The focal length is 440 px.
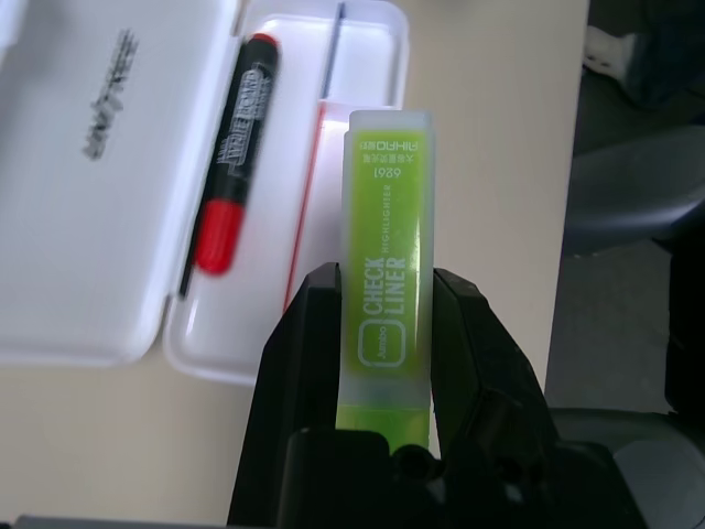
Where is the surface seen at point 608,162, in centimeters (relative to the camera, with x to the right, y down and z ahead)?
(22.3, -9.1, 37.7)

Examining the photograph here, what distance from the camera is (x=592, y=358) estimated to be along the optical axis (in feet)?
2.532

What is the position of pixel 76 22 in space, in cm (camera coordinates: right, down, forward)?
(-9.6, -8.6, 15.2)

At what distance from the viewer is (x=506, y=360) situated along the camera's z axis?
8.6 cm

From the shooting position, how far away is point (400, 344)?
111mm

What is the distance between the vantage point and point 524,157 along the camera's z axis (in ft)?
0.689

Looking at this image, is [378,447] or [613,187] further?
[613,187]

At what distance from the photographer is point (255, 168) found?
21.3cm

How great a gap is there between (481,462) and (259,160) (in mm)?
184

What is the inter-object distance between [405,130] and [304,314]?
57mm

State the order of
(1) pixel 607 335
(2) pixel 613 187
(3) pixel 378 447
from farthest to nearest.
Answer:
(1) pixel 607 335
(2) pixel 613 187
(3) pixel 378 447

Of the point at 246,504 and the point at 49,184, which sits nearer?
the point at 246,504

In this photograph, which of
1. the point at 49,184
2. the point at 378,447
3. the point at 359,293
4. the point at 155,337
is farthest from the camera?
the point at 155,337

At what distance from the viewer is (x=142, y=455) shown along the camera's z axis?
18.5cm

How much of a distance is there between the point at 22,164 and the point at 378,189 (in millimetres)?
114

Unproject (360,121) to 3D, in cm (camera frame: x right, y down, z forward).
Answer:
(0.2, -3.9, 11.6)

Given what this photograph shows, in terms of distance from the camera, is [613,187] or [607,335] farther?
[607,335]

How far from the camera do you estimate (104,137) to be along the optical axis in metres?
0.164

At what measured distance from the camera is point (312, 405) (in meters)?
0.075

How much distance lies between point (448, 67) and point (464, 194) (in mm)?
71

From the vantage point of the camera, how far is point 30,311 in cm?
13.9

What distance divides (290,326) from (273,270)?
0.355ft
